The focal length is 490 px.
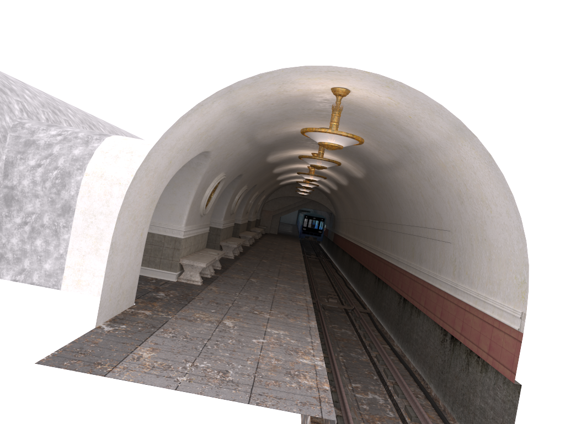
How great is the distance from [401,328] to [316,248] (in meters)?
30.4

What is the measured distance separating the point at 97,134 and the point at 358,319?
31.4 feet

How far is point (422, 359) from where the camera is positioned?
10735mm

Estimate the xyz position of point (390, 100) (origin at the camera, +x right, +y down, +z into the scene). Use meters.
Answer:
(1.64, -1.69, 7.44)

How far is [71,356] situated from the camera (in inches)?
213

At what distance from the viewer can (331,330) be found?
45.5ft

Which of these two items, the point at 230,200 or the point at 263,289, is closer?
the point at 263,289

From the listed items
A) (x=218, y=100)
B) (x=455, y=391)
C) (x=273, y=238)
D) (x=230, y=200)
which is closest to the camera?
(x=218, y=100)

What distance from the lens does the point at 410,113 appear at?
24.7 ft

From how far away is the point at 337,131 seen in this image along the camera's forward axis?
23.5 ft

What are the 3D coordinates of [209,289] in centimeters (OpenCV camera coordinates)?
(-160, 169, 1073)

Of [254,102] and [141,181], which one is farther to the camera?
[254,102]

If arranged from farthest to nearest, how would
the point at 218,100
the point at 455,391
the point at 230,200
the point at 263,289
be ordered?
1. the point at 230,200
2. the point at 263,289
3. the point at 455,391
4. the point at 218,100

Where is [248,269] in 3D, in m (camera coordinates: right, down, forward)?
(-1.04, 1.76, 14.96)

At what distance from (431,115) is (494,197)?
1503 millimetres

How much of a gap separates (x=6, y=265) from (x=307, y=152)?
9.93 metres

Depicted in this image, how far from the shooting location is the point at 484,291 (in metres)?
7.85

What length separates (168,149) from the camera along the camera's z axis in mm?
7171

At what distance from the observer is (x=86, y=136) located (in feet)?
29.3

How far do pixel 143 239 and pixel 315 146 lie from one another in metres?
7.52

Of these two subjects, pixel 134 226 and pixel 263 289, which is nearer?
pixel 134 226

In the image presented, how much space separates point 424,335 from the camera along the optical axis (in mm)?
10884

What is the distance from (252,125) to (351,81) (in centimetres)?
298
